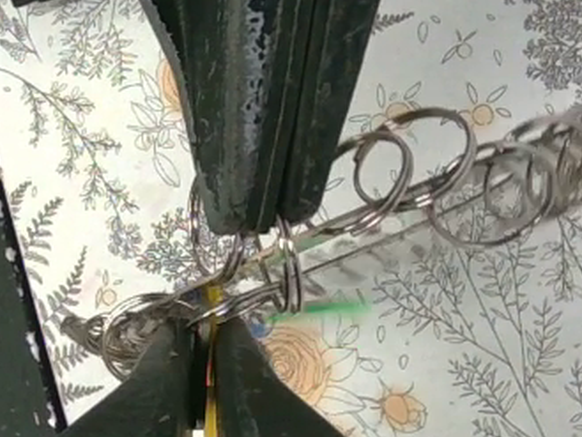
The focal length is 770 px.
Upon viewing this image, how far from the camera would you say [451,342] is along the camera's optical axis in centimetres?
34.3

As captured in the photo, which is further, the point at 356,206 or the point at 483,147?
the point at 356,206

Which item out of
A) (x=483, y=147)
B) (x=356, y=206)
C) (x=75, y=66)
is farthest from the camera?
(x=75, y=66)

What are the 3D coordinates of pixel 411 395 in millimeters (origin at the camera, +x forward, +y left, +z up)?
(342, -52, -78)

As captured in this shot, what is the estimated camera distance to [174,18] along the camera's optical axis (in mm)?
127

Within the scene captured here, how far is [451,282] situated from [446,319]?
0.017m

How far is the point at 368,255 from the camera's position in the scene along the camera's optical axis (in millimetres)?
353

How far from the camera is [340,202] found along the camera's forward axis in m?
0.358

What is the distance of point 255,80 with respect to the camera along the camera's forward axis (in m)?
0.104

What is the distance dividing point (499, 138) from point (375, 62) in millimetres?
66

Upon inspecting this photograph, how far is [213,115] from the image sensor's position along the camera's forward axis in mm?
115

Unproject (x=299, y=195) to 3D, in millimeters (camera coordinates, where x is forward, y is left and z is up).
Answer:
(116, -1, 3)

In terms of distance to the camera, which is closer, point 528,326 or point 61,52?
point 528,326

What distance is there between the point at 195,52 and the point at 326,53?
25 millimetres

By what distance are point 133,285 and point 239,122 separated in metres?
0.270

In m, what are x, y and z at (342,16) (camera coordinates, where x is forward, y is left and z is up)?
(0.104, -0.006, 0.027)

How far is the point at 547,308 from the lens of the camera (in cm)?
34.1

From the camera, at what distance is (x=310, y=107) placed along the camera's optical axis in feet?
0.358

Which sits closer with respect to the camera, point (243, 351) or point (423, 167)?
point (243, 351)

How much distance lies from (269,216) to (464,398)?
9.77 inches

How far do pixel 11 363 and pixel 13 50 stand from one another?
6.41 inches

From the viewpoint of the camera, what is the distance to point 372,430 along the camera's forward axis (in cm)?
34.2

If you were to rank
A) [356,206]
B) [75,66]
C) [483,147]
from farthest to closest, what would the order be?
[75,66], [356,206], [483,147]
